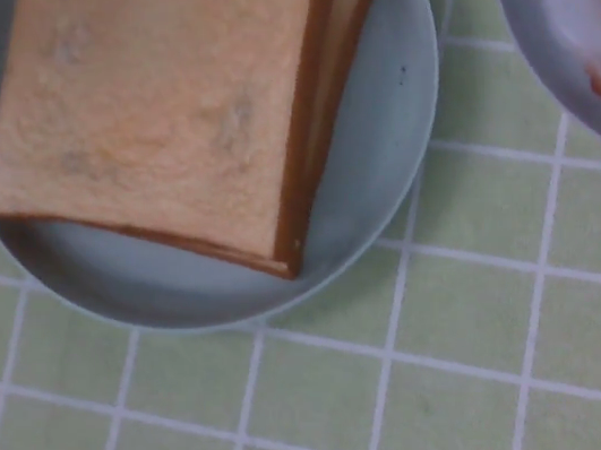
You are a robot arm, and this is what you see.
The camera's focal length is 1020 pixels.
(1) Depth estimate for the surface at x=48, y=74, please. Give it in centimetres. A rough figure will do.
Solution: Approximately 38 cm.
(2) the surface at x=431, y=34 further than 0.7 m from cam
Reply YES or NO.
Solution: NO.
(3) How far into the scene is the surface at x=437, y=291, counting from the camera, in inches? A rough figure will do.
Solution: Approximately 15 in.
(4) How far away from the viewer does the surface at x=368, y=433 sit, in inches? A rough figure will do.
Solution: Approximately 15 in.
